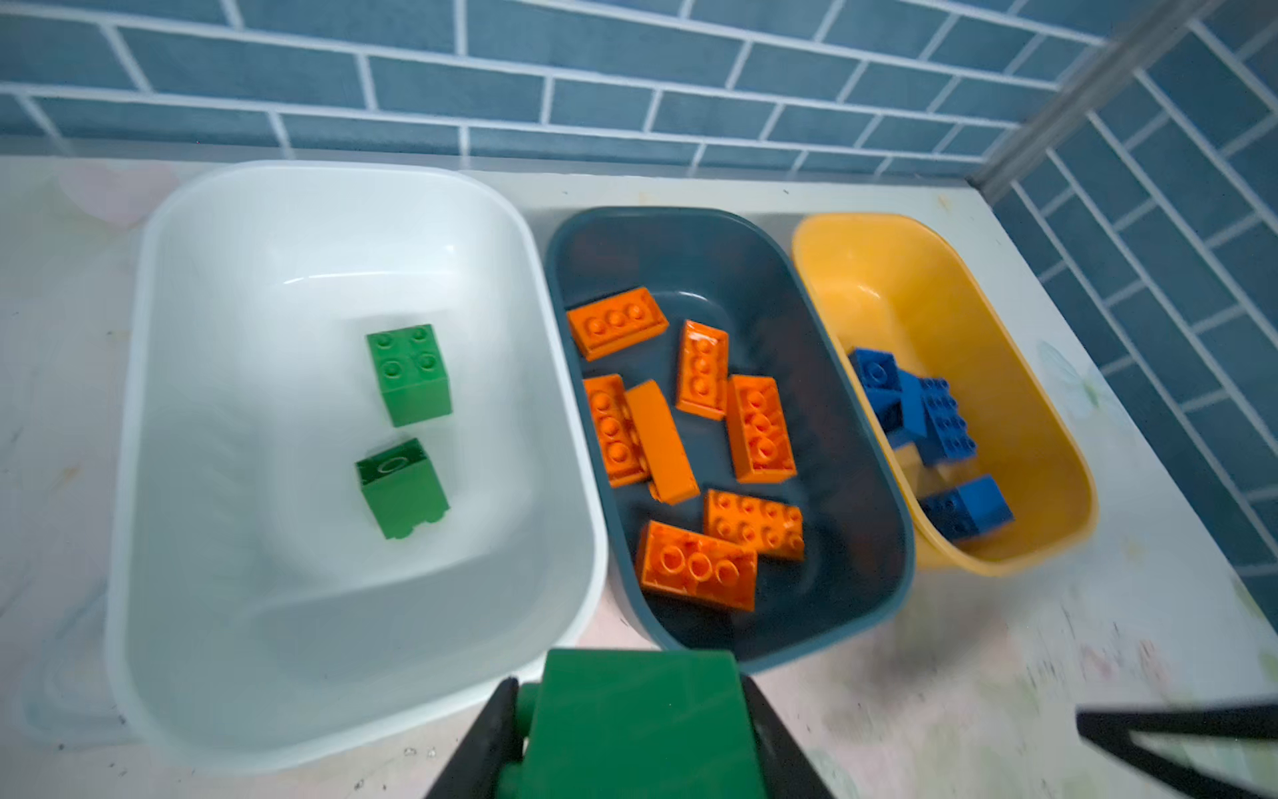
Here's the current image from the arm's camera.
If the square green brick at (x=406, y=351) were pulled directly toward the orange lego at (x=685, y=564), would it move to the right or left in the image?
Right.

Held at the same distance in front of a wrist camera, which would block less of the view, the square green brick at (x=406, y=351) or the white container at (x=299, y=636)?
The square green brick.

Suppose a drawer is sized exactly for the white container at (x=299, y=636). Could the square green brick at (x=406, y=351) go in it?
Yes.

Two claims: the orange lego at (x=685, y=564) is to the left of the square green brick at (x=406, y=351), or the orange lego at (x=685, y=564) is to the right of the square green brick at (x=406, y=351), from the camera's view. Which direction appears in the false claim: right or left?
Left.

